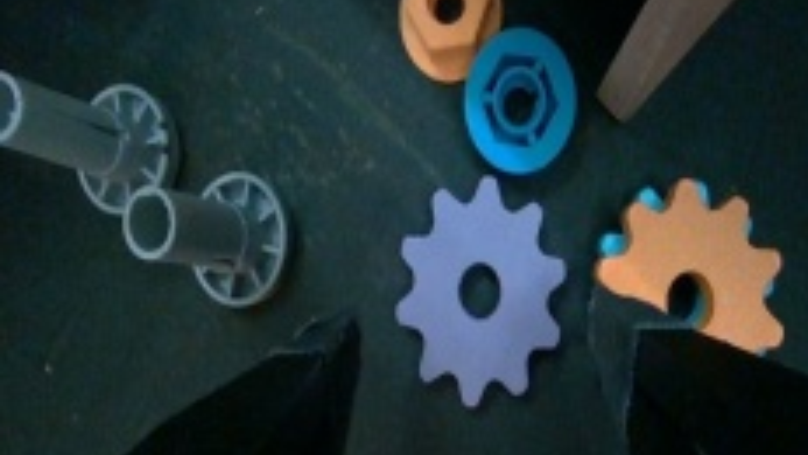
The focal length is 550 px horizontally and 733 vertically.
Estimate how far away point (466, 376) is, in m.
0.17
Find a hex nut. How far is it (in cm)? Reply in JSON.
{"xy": [452, 5], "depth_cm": 17.5}
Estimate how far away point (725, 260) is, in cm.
15.3
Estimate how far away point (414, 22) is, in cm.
16.7
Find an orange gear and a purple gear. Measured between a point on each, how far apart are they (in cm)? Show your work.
Orange gear: pixel (697, 243), depth ≈ 15.4 cm
Purple gear: pixel (498, 348), depth ≈ 16.8 cm
Offset across the image ≈ 6.0 cm
Depth offset = 16.8 - 15.4 = 1.4 cm
Straight-line distance = √(offset across the image² + depth offset²) = √(6.0² + 1.4²) = 6.2 cm
